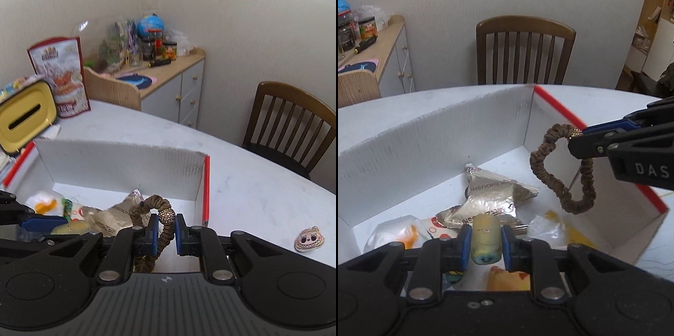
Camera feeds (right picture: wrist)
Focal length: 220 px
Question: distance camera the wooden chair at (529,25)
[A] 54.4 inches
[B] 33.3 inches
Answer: [B]

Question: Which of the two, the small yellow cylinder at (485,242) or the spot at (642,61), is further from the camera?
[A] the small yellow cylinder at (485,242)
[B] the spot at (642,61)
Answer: [B]

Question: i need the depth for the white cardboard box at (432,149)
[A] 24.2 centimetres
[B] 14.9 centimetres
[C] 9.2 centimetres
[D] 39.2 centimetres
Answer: [A]

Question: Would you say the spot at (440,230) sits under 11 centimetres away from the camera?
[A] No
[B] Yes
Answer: [A]

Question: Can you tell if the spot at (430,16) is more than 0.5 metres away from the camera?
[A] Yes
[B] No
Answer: [A]

